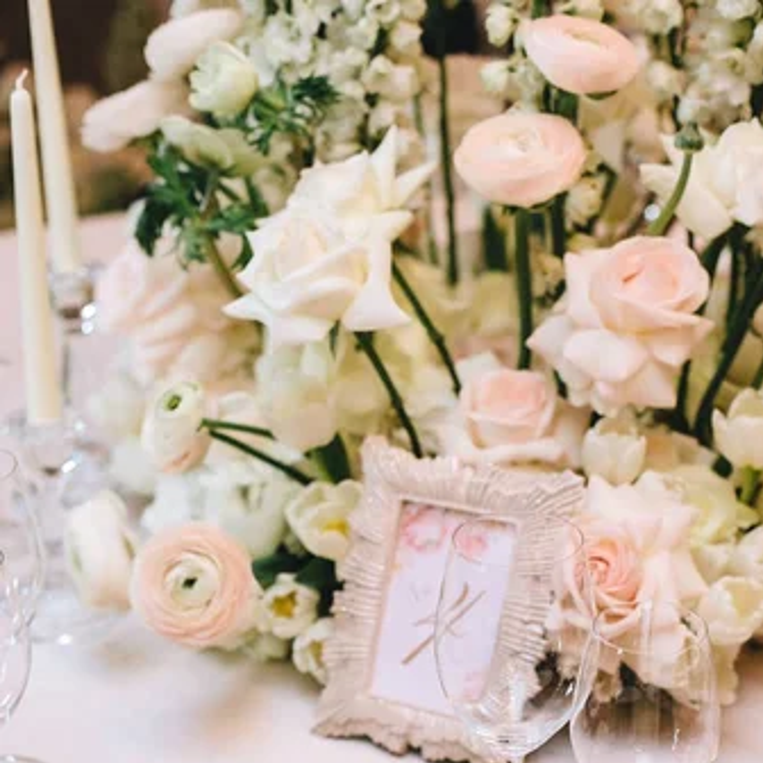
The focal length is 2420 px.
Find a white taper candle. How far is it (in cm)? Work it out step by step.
Location: (32, 266)
Opposite edges: (23, 71), (46, 421)
Apparent span = sqrt((46 - 23)^2 + (421 - 71)^2) = 351 px
Real span ≈ 25.3 cm
Distance = focal length * real span / apparent span = 2420 * 25.3 / 351 = 174.4 cm
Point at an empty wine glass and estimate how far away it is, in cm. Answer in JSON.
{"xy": [514, 693], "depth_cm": 143.3}
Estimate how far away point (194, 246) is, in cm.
171.9
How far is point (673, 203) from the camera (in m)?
1.614
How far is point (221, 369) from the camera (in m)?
1.830
